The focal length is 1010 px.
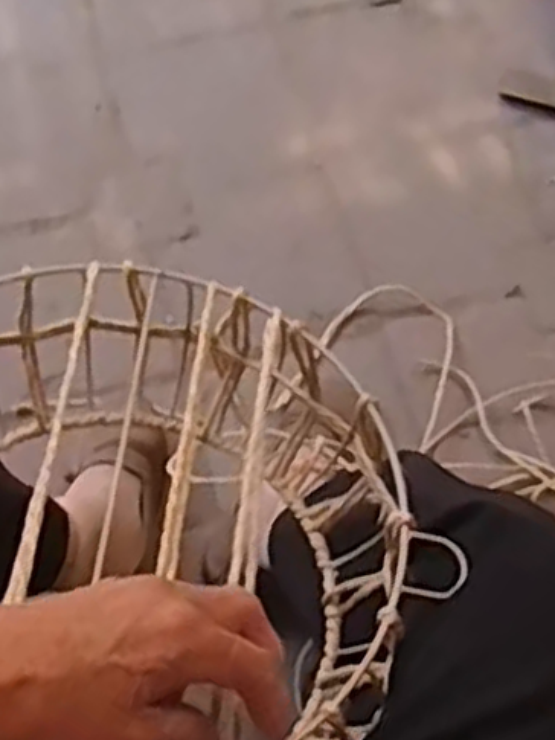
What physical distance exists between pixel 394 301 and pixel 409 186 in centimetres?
15.6

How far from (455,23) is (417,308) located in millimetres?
402

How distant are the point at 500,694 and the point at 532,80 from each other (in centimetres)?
90.1

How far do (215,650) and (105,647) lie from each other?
0.043m

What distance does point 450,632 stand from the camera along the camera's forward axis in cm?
43.3

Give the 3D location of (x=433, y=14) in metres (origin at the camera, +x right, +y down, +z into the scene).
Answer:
(0.186, -0.417, 1.231)

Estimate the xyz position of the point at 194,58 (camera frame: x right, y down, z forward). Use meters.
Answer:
(-0.094, -0.354, 1.197)

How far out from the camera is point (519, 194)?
3.645 ft

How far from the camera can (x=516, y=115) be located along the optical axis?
1.158 m

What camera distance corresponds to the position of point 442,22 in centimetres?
122.4

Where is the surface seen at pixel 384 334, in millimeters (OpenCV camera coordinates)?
(108, -33, 1014)

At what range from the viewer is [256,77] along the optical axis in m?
1.185

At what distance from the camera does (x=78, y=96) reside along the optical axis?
1166 millimetres

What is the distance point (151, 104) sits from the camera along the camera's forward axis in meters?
1.162

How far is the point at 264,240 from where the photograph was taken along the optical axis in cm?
106.8

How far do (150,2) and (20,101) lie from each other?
0.207 meters

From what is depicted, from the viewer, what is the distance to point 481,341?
1.029 m
